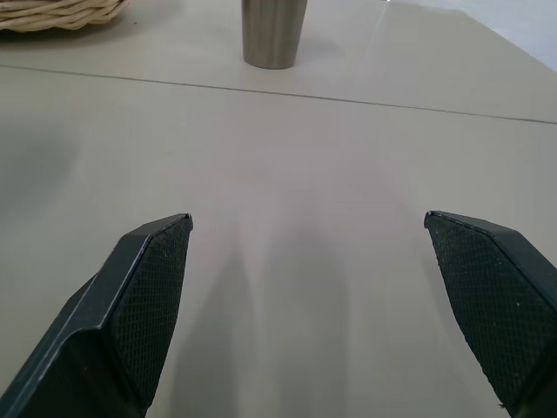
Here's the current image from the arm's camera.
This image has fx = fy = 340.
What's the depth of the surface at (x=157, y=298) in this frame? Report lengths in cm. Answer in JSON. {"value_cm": 7.3}
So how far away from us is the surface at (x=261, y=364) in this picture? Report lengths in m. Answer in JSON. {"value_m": 0.112}
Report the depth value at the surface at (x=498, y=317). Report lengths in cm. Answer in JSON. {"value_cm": 6.9}
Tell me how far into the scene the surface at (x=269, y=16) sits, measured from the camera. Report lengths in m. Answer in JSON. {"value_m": 0.256}
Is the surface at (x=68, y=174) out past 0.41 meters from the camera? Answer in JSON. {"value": false}
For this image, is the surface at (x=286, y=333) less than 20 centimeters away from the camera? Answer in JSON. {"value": true}
